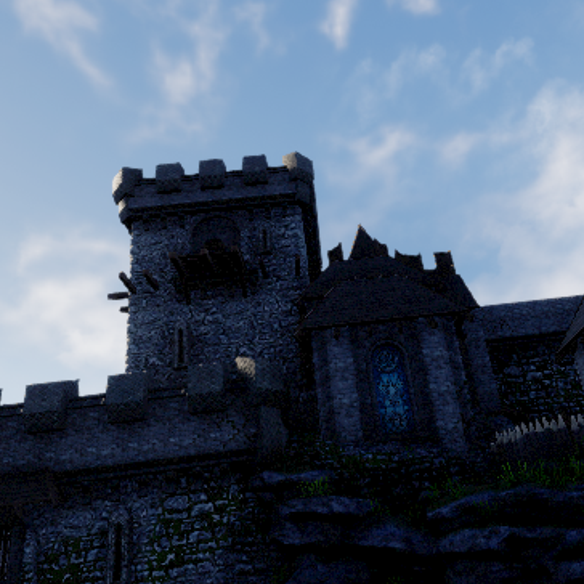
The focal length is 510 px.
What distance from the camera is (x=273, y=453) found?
1879 centimetres

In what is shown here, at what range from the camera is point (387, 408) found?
19.6 meters

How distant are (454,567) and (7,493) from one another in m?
15.4

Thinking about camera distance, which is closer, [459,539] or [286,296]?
[459,539]

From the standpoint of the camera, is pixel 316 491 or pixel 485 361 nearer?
pixel 316 491

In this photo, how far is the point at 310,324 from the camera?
20945 mm

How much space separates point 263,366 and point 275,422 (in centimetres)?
223

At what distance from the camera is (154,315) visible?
2892 cm

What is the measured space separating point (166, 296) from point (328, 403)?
1337 centimetres

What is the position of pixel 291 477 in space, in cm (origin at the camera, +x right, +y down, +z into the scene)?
(1, 639, 1709)

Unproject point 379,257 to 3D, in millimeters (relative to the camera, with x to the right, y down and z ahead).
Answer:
(4856, -1756, 27871)

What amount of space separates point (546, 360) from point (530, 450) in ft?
59.5

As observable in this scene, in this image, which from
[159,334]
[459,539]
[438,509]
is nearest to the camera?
[459,539]

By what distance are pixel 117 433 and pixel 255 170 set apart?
17.9m

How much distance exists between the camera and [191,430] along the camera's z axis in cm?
1943

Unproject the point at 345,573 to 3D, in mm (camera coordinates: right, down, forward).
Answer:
(1743, 9161, 15611)

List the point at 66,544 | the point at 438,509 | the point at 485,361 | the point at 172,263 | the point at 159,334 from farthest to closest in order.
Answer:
1. the point at 172,263
2. the point at 159,334
3. the point at 485,361
4. the point at 66,544
5. the point at 438,509

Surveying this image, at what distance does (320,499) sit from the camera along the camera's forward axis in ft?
54.0

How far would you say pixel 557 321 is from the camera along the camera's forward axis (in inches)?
1290

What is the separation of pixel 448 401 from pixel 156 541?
11.8 meters

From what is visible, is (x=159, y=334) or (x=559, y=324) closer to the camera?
(x=159, y=334)

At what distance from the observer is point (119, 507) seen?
61.3ft

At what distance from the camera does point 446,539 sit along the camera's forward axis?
44.2 feet
